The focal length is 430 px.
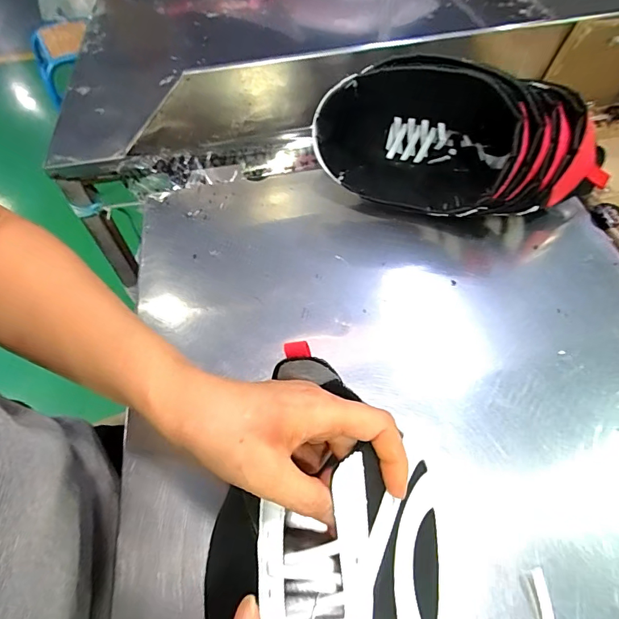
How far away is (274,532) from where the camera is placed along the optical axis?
24.2 centimetres

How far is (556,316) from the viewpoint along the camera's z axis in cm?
38.4

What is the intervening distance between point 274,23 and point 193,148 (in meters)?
1.822

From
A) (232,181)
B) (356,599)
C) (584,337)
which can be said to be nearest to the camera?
(356,599)

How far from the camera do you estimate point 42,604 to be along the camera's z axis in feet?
0.695

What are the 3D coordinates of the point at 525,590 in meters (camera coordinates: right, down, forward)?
(0.137, 0.179, 0.268)

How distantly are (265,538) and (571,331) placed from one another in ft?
1.024

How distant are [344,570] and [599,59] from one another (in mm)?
641

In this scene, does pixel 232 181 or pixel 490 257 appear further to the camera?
pixel 232 181

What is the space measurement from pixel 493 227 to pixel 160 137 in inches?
16.17

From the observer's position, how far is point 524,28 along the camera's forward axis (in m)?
0.493

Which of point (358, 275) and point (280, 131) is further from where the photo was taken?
point (280, 131)

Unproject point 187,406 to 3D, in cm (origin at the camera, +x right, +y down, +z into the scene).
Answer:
(-6.4, 5.1, 22.6)

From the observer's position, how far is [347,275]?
43.1 cm

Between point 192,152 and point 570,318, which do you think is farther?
point 192,152

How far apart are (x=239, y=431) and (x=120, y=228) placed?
57.7 cm

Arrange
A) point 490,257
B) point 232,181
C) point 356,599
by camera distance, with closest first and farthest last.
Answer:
point 356,599
point 490,257
point 232,181

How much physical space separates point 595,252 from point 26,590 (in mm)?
512

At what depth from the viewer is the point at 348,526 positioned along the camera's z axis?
235 mm

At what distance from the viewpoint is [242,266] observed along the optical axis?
1.456 feet

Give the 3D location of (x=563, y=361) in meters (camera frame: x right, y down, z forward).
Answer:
(0.216, 0.044, 0.359)

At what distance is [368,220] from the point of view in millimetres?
488

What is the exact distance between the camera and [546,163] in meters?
0.407
